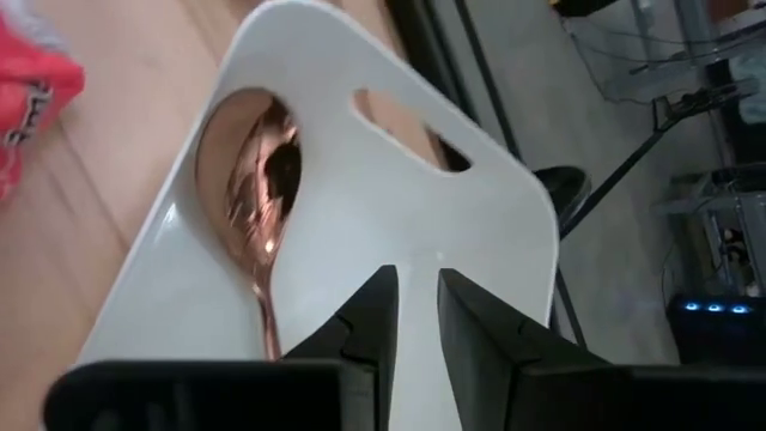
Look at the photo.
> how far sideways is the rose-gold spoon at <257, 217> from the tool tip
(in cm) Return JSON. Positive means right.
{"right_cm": -5.6}
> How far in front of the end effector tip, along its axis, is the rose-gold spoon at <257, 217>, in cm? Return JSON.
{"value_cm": 3.7}
